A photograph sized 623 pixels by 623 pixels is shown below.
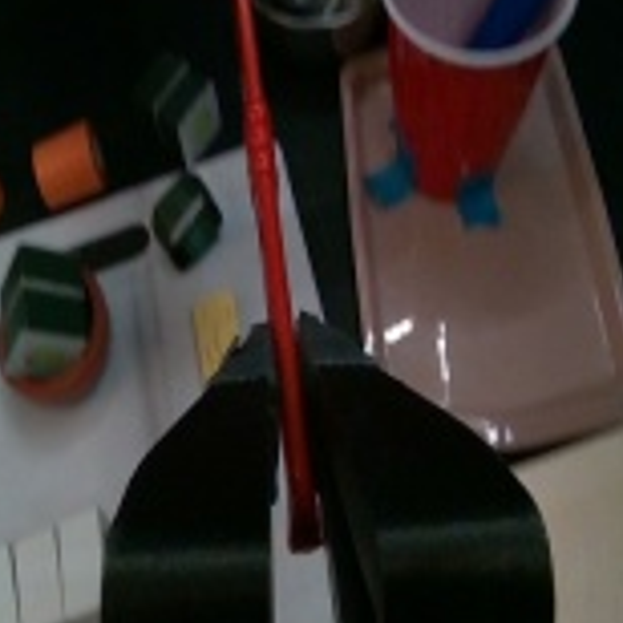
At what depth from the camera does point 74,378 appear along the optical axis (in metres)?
0.349

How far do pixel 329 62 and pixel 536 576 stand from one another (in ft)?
1.320

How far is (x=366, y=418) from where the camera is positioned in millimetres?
98

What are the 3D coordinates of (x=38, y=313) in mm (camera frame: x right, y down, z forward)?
(-147, 1, 333)

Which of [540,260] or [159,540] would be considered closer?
[159,540]

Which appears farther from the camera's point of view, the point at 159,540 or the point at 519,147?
the point at 519,147

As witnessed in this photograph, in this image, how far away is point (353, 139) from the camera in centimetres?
42.2

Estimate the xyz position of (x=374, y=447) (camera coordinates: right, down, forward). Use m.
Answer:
(0.009, 0.014, 0.091)

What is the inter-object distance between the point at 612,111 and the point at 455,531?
410mm

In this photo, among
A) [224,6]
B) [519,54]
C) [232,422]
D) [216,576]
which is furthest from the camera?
[224,6]

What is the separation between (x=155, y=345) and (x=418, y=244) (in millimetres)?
168

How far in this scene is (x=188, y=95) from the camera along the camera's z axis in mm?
415

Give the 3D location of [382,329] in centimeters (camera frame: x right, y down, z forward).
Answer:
(4.1, 0.8, 37.7)

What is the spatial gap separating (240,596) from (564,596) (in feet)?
0.602

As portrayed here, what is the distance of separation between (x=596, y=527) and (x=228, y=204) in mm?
269

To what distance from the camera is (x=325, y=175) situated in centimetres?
42.5

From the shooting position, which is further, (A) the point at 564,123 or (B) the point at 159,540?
(A) the point at 564,123

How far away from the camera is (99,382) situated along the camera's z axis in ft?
1.240

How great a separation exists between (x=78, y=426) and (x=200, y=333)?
0.271ft

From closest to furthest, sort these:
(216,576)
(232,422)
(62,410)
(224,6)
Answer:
1. (216,576)
2. (232,422)
3. (62,410)
4. (224,6)

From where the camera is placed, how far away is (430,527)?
7.6cm

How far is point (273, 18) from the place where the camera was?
42.2 cm

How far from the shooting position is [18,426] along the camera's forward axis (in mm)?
371
